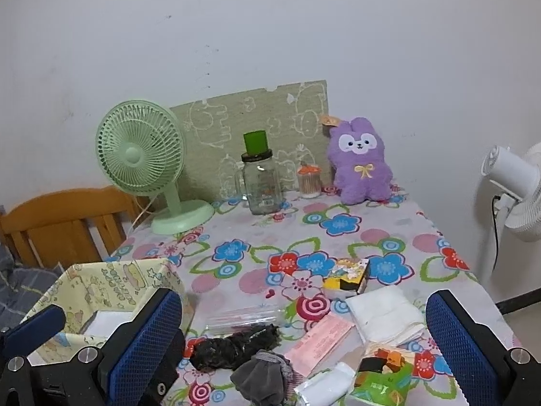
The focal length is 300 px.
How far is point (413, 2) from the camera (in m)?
0.612
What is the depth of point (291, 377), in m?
0.261
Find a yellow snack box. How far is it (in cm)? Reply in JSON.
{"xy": [346, 275], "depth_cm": 39.9}
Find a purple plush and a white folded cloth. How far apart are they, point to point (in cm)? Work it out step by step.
Purple plush: pixel (358, 161), depth ≈ 66.1 cm
White folded cloth: pixel (385, 313), depth ≈ 31.6 cm
Offset in the image plane ≈ 22.8 cm
Depth offset = 66.1 - 31.6 = 34.5 cm
Total distance = √(offset in the image plane² + depth offset²) = √(22.8² + 34.5²) = 41.4 cm
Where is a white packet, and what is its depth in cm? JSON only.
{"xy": [325, 388], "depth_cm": 24.6}
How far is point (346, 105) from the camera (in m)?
0.731
